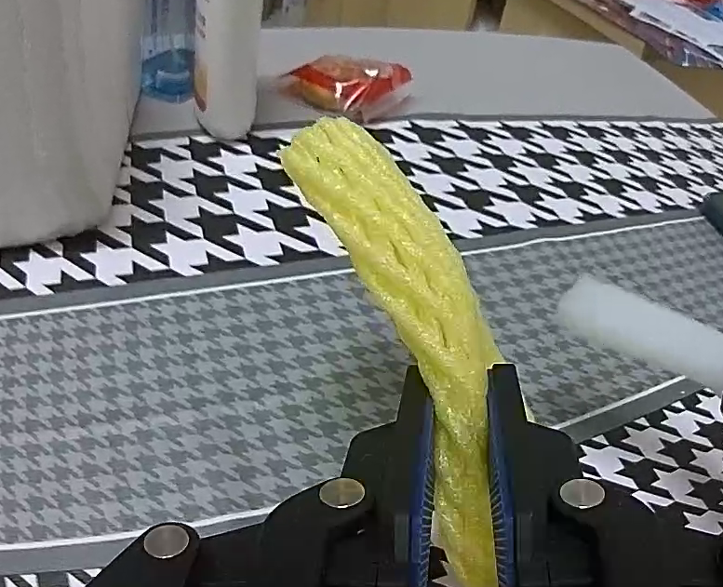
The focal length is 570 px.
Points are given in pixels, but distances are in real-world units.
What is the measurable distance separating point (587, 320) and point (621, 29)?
2.141 ft

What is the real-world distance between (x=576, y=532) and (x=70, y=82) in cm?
21.8

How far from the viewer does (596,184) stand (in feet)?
1.124

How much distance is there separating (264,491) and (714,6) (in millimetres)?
1178

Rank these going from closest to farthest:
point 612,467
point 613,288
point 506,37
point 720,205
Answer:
point 613,288 → point 612,467 → point 720,205 → point 506,37

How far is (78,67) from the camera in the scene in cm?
19.2

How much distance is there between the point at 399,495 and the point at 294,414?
0.130 metres

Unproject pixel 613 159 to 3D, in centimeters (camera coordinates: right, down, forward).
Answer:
(17.8, -9.4, 37.1)

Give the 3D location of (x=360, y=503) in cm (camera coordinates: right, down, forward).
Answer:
(-0.1, 3.0, 7.9)

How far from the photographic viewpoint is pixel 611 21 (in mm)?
653

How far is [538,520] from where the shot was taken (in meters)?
0.074

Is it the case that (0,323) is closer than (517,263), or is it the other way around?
(0,323)

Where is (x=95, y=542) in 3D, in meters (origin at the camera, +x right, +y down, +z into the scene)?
(-0.090, 0.082, 0.161)

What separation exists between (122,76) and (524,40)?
1.318 ft

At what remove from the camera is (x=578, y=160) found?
1.185 feet

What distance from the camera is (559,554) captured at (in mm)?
68

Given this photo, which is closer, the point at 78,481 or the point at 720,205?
the point at 78,481

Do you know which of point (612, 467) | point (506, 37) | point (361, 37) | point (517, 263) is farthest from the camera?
point (506, 37)

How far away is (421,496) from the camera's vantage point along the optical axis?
3.18 inches

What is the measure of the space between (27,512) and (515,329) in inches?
8.36

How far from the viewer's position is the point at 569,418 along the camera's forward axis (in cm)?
21.7

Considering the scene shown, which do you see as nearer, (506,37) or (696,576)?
(696,576)

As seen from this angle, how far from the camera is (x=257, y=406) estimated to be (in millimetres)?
208
